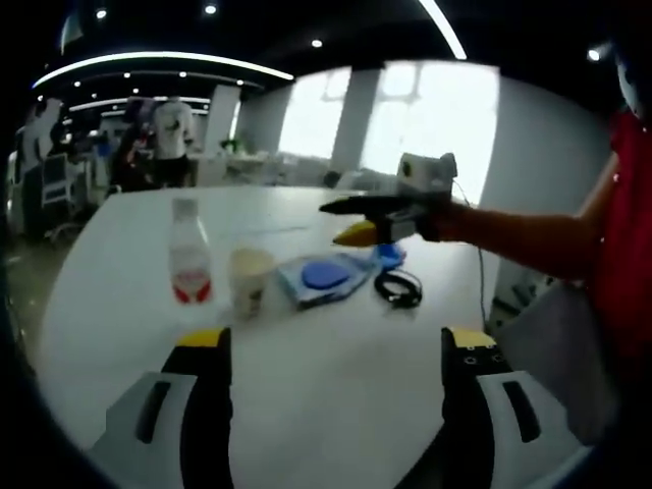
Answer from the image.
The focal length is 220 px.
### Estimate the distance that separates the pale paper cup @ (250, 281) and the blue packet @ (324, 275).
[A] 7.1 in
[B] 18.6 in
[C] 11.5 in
A

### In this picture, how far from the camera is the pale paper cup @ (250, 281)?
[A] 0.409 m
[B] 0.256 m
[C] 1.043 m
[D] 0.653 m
B

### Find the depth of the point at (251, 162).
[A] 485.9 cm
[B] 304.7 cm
B

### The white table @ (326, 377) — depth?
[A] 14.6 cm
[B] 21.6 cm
B

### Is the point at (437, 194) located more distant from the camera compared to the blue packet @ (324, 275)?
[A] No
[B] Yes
A

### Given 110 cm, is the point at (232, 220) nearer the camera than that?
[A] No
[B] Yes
B

